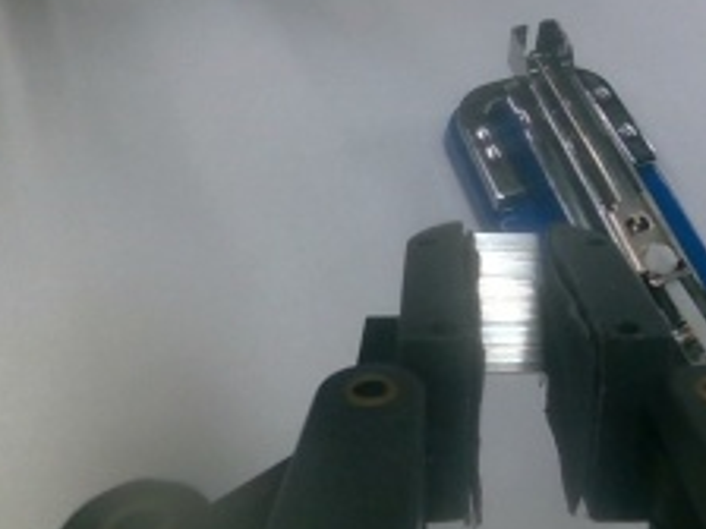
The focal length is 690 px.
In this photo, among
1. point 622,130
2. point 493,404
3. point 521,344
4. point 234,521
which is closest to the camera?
point 234,521

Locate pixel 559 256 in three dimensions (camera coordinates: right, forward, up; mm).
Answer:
(28, 89, 1)

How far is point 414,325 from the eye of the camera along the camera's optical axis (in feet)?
0.258

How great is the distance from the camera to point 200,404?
0.620 ft

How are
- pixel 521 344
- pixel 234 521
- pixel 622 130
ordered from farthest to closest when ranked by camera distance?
1. pixel 622 130
2. pixel 521 344
3. pixel 234 521

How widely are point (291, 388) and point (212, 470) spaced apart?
28 millimetres

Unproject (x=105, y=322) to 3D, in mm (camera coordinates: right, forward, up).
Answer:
(-69, 207, -16)

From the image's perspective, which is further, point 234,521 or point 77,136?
point 77,136

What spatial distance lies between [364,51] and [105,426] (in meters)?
0.156

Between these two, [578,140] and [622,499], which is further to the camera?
[578,140]

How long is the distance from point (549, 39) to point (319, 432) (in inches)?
6.49

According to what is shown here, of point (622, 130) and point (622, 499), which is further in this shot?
point (622, 130)

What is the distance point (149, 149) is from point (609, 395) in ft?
0.667

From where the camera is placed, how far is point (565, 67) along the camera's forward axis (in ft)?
0.631

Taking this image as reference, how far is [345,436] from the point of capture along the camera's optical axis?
0.065 m

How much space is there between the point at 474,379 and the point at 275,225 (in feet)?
0.489

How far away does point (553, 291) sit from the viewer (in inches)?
3.40

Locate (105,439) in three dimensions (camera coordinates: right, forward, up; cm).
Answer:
(-6.2, 18.7, -4.5)

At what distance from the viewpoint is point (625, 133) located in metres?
0.200

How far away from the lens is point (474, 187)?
20.7 cm

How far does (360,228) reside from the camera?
0.214 m

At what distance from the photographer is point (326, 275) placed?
0.206 metres

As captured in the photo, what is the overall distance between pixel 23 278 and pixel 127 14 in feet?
0.410
